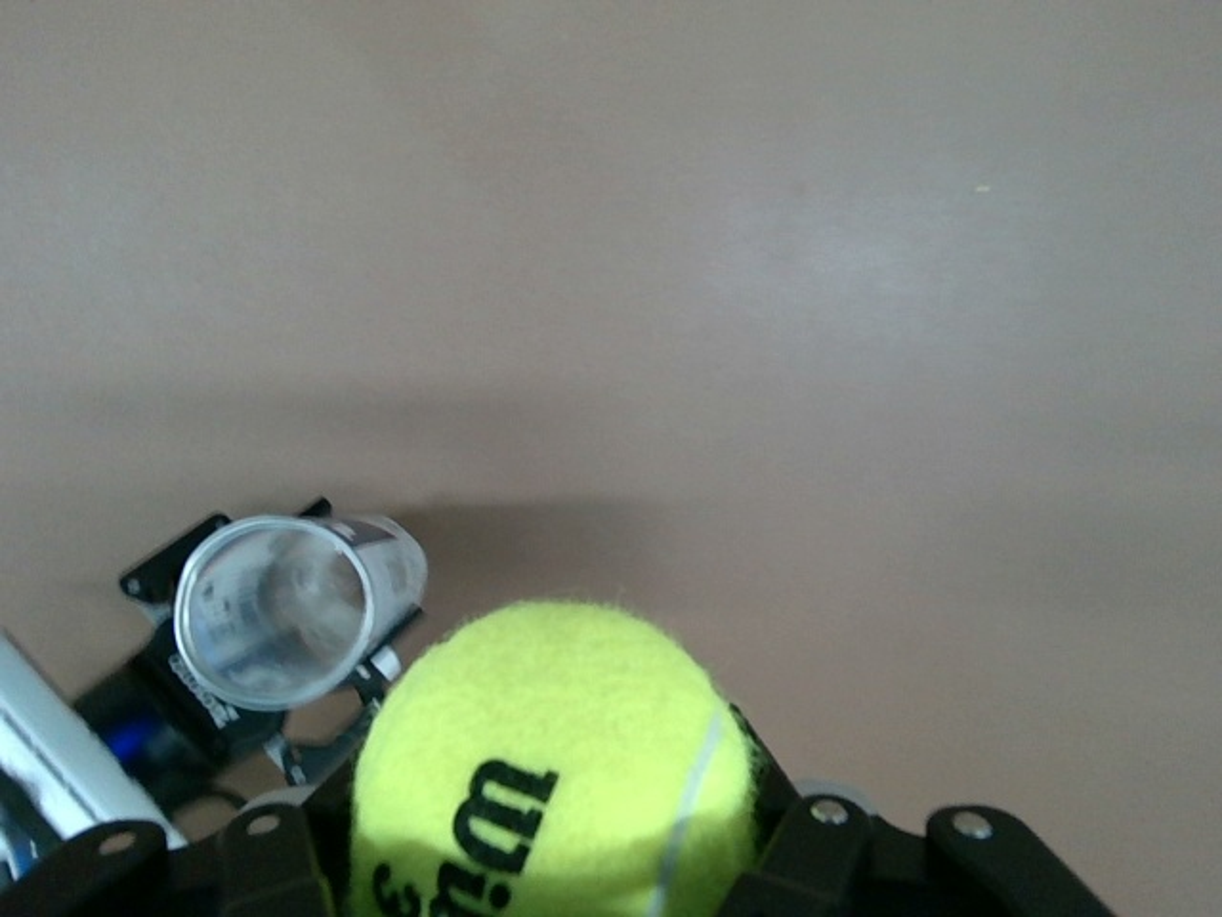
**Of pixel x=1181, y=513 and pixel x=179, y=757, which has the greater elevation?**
pixel x=179, y=757

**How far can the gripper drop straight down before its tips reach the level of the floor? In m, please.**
0.329

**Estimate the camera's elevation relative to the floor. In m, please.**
0.480

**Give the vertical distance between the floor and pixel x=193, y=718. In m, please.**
0.172

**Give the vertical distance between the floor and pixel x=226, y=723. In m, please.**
0.165

